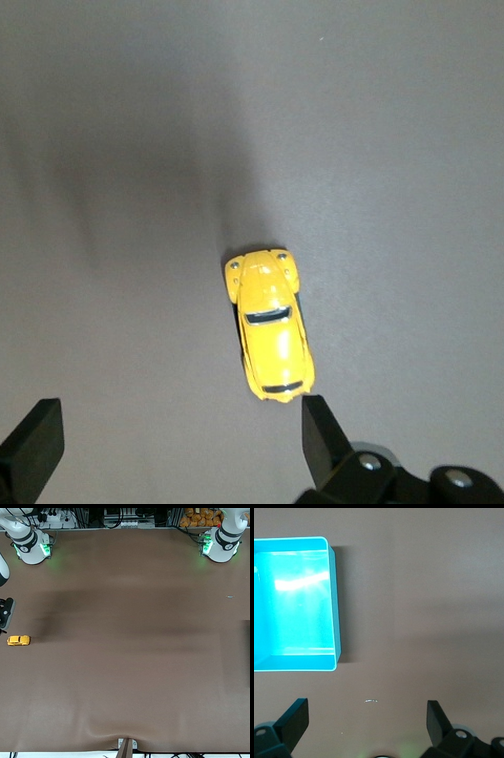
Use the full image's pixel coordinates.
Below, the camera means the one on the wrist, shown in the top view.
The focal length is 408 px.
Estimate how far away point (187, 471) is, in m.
0.31
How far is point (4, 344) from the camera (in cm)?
30.5
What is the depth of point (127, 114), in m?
0.27
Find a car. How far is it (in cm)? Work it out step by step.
Position in the image: (270, 324)
Opposite edges: (255, 251), (288, 401)
Span in pixels = √((288 - 255)² + (401 - 251)²) = 154 px
Actual span ≈ 10.1 cm
Distance from the camera = focal length · actual span / span in pixels = 408 · 10.1 / 154 = 26.8 cm
